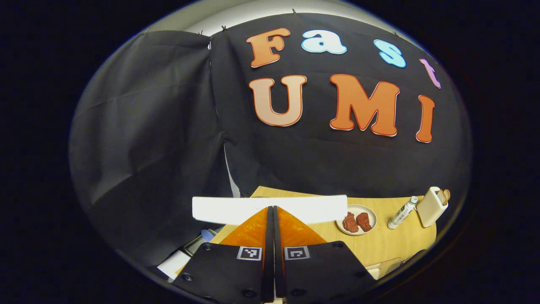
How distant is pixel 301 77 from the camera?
571mm

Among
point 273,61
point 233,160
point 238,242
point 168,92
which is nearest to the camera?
point 238,242

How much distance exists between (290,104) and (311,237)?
0.692 meters

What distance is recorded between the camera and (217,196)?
951mm

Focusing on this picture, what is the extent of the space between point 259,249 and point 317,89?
69.2 centimetres

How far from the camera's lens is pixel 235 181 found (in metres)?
1.127

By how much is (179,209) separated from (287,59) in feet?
3.775

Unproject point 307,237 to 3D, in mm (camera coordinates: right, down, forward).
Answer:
(29, 73, 81)

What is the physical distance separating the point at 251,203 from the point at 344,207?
0.424ft

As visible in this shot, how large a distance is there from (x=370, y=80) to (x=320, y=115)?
1.124ft

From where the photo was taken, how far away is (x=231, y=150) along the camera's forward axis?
1.011m

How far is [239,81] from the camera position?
774mm

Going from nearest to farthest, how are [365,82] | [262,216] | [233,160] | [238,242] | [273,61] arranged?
[238,242] < [262,216] < [365,82] < [273,61] < [233,160]

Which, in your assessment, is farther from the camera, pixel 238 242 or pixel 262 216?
pixel 262 216

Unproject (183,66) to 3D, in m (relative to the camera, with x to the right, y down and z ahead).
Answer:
(-0.548, -0.622, 0.543)

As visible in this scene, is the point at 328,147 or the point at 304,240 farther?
the point at 328,147

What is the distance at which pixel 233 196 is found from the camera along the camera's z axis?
4.034 feet

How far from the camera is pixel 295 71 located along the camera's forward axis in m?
0.570

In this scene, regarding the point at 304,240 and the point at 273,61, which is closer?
the point at 304,240

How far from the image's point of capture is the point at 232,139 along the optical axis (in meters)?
0.973

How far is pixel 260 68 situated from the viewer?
655 millimetres

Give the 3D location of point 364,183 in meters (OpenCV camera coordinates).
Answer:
(0.501, 0.182, 0.575)

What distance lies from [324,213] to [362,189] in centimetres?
62.8
